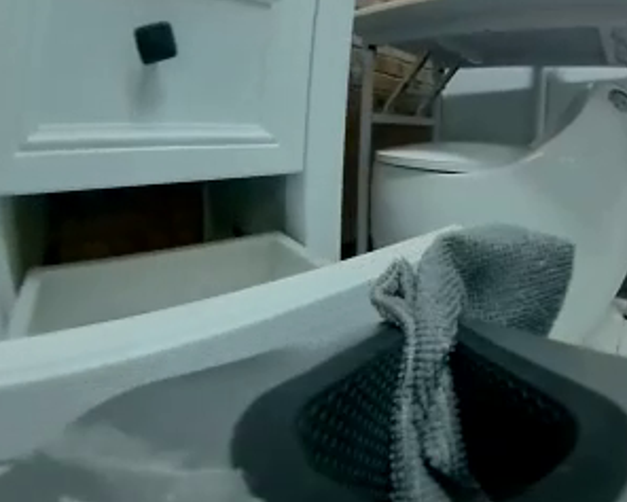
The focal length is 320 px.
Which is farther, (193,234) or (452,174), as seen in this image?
(193,234)

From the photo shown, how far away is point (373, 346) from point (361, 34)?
0.823 m

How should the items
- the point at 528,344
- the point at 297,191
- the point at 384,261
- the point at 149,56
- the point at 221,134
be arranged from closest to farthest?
1. the point at 528,344
2. the point at 384,261
3. the point at 149,56
4. the point at 221,134
5. the point at 297,191

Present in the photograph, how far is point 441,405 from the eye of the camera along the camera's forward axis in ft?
0.326

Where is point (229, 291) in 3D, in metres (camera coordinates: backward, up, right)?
(-0.380, -0.046, -0.093)

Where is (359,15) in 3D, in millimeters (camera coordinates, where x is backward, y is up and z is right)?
(-571, 507, 73)

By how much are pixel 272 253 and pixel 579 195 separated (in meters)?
0.484

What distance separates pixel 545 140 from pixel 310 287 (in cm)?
54.2

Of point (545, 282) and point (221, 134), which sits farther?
point (221, 134)

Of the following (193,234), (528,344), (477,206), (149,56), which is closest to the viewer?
(528,344)

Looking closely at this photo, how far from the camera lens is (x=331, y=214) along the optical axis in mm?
386

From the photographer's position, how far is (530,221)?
46.5 centimetres

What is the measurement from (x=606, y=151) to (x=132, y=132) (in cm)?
63.6

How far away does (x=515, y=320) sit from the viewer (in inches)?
4.52

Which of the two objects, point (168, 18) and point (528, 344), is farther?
point (168, 18)

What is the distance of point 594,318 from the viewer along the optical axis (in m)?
0.486

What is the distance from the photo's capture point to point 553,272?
4.25 inches

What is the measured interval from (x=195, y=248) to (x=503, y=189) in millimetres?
473

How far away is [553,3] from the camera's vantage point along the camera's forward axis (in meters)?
0.308

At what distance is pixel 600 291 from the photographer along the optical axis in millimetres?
449

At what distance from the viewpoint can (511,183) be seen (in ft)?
1.528

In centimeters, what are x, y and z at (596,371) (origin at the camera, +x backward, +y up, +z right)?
(-6.0, -3.5, 6.4)
